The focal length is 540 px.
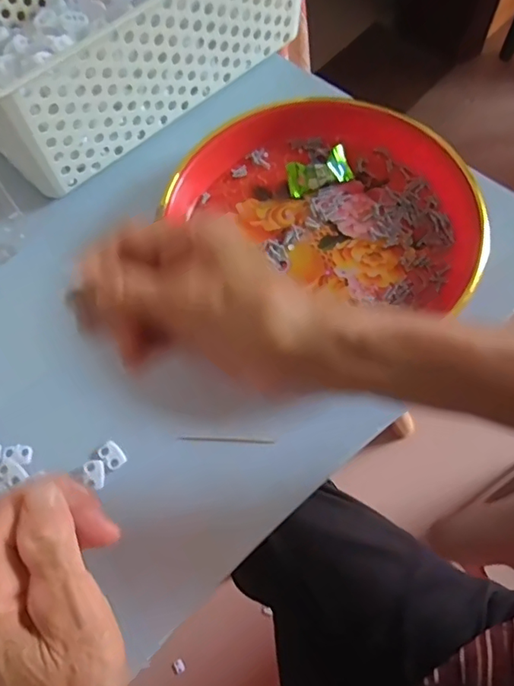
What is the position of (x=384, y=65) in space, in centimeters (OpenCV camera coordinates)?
(42.3, -92.3, 178.4)

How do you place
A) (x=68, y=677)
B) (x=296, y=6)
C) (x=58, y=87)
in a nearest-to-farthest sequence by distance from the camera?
(x=68, y=677), (x=58, y=87), (x=296, y=6)

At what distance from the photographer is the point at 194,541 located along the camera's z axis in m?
0.340

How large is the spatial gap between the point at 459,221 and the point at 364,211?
0.067 m

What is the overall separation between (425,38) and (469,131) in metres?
0.400

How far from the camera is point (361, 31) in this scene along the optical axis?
5.660ft

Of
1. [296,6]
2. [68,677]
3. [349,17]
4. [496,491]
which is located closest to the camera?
[68,677]

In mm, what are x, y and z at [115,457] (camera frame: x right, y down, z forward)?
(-89, 72, 338)

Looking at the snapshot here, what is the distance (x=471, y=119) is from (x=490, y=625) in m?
1.357

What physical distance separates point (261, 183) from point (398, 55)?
1.600 metres

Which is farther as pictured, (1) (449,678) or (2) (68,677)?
(1) (449,678)

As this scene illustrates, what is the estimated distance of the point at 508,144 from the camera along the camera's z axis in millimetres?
1417

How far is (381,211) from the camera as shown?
394 millimetres

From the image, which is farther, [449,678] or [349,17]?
[349,17]

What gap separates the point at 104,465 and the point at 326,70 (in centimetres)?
189.7

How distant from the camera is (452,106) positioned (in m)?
1.501

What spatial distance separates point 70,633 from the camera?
20.8 centimetres

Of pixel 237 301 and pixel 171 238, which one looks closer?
pixel 237 301

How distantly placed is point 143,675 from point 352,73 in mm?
1851

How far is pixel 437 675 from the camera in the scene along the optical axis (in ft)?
1.304

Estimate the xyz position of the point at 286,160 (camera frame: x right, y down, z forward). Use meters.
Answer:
(0.023, -0.145, 0.425)

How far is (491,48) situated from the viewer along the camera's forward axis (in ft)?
5.166

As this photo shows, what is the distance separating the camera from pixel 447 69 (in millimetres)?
1674
